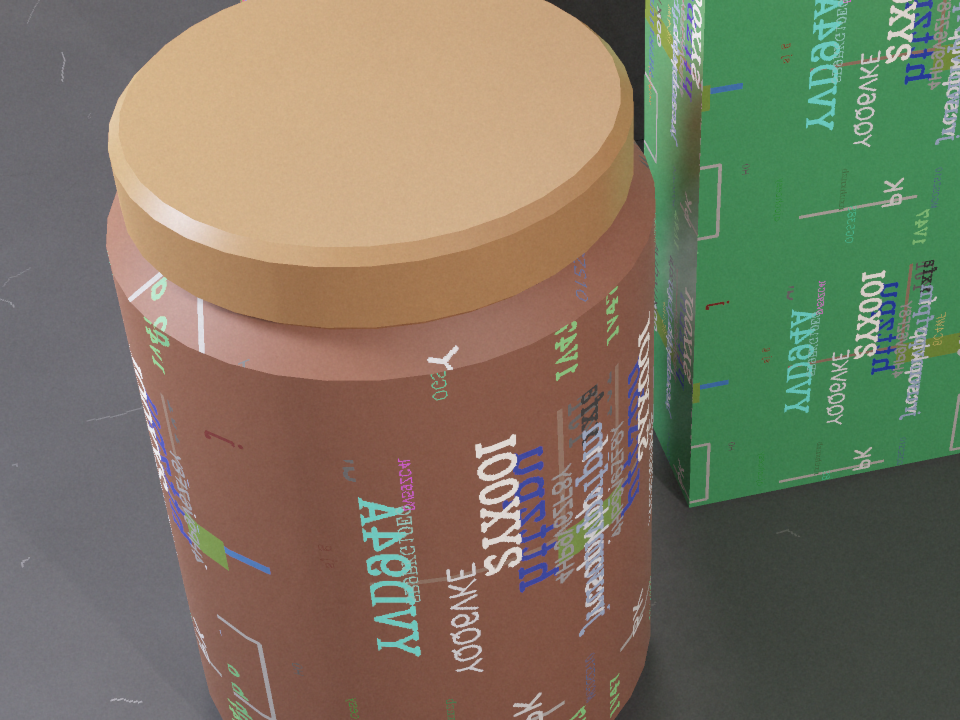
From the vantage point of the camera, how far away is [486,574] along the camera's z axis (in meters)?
0.295

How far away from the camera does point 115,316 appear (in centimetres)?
45.5

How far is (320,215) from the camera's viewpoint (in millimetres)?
262

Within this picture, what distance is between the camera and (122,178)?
0.901 ft

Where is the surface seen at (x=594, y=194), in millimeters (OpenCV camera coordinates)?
(17, -24, 270)

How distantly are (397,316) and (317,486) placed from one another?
0.112 ft

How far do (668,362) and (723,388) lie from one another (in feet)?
0.060

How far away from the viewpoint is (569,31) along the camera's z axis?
0.976 ft

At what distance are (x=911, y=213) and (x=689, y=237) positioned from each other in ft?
0.143

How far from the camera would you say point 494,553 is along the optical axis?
0.961 feet

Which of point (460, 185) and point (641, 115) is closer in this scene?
point (460, 185)

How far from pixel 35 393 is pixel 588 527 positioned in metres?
0.180

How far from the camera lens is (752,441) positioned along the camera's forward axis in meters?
0.384

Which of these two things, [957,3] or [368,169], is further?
[957,3]

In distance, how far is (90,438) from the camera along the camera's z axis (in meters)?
0.421

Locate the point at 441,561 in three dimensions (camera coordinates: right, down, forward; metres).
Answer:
(-0.006, 0.032, 0.291)

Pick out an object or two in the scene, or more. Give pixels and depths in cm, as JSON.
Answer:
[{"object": "jar", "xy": [396, 354], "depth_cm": 26.5}]

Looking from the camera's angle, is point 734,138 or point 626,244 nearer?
point 626,244
